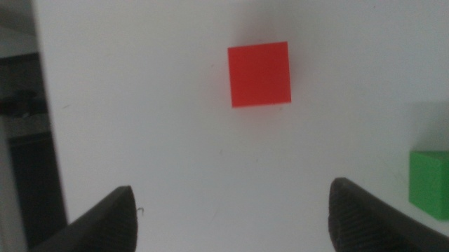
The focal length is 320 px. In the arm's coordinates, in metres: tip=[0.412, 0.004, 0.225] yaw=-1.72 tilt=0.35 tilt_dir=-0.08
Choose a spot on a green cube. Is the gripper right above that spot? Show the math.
Green cube: at (429, 162)
Where the gripper would land: (235, 154)
Error right in the image ~ 0.166 m
Error up in the image ~ -0.007 m
Image right, in the arm's axes = (cos(yaw), sin(yaw)) = (cos(-1.72), sin(-1.72)) = (-0.149, -0.989)
Image up, in the arm's axes = (-sin(yaw), cos(yaw)) = (0.989, -0.149)
Move = error right * image right + error up * image up = 0.166 * (-0.149, -0.989) + (-0.007) * (0.989, -0.149) = (-0.032, -0.163) m
New position = tip + move = (0.412, 0.004) + (-0.032, -0.163) = (0.380, -0.159) m
Length of the move = sqrt((-0.032)**2 + (-0.163)**2) = 0.166 m
Lined up (within 0.02 m)? 0.166 >= 0.02, so no
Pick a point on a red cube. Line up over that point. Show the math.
Red cube: at (259, 69)
Where the gripper would land: (235, 154)
Error right in the image ~ 0.020 m
Error up in the image ~ 0.073 m
Image right, in the arm's axes = (cos(yaw), sin(yaw)) = (cos(-1.72), sin(-1.72)) = (-0.149, -0.989)
Image up, in the arm's axes = (-sin(yaw), cos(yaw)) = (0.989, -0.149)
Move = error right * image right + error up * image up = 0.020 * (-0.149, -0.989) + 0.073 * (0.989, -0.149) = (0.069, -0.031) m
New position = tip + move = (0.412, 0.004) + (0.069, -0.031) = (0.481, -0.027) m
Length of the move = sqrt(0.069**2 + (-0.031)**2) = 0.076 m
Lined up to begin with (within 0.02 m)? 0.076 >= 0.02, so no
